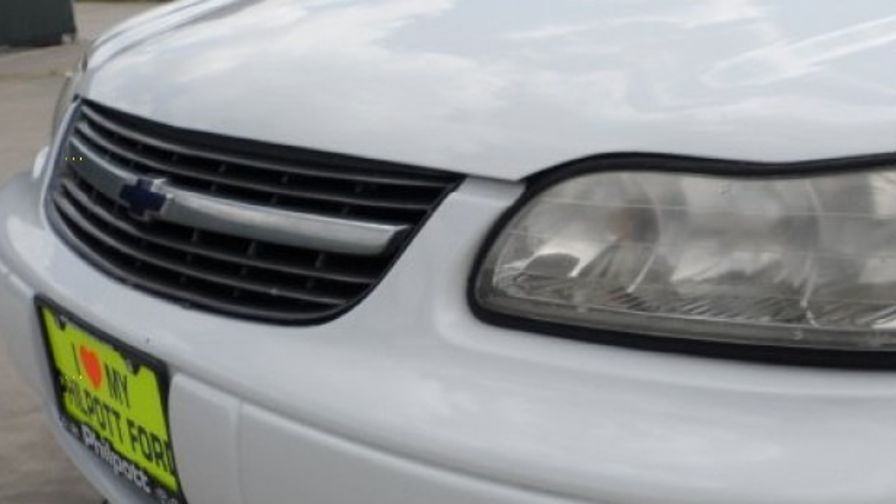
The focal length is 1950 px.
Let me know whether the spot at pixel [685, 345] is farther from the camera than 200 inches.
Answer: No
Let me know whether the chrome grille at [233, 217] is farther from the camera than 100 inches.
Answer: No
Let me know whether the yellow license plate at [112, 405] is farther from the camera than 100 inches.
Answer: No
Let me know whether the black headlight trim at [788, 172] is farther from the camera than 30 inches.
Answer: Yes
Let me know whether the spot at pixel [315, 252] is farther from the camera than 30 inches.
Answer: Yes
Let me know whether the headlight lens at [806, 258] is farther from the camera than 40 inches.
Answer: Yes
